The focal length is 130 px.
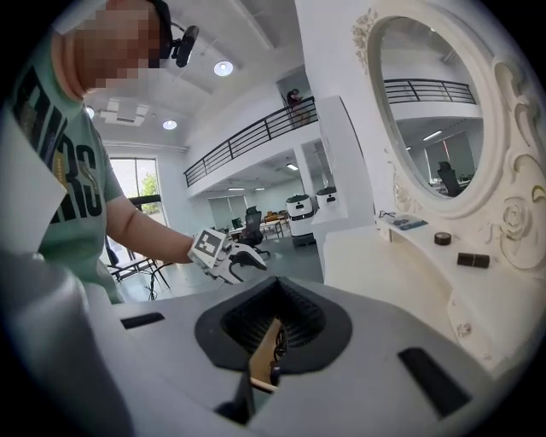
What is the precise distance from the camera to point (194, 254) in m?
0.271

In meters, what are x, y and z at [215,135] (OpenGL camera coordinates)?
(-2.313, 3.033, -4.220)

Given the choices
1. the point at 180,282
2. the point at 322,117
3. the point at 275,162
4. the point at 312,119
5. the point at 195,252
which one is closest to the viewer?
the point at 195,252

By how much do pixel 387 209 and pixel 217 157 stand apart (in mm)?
5168

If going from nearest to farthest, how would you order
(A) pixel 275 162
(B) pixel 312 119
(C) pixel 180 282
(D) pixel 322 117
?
(D) pixel 322 117
(C) pixel 180 282
(B) pixel 312 119
(A) pixel 275 162

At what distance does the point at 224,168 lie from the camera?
4.218m

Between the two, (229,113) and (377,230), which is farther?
(229,113)

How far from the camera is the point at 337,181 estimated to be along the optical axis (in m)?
1.699

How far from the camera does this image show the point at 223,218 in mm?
7108

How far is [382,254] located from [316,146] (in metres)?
3.761

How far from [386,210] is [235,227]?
7.510 m

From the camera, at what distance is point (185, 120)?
4.388 meters

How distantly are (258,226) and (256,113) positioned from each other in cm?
359.8

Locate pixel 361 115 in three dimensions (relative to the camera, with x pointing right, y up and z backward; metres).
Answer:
(0.588, 0.685, -0.666)

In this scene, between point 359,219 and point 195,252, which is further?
point 359,219

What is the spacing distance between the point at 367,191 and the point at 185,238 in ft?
4.223

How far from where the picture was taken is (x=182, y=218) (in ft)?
16.553

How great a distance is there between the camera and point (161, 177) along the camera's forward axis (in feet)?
14.203

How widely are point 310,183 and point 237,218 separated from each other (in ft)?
19.432

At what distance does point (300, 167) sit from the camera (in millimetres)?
3192

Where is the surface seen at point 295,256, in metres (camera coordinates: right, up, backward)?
(0.371, -0.794, -2.382)

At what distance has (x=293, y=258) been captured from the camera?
2.346 meters

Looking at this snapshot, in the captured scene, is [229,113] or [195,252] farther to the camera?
[229,113]
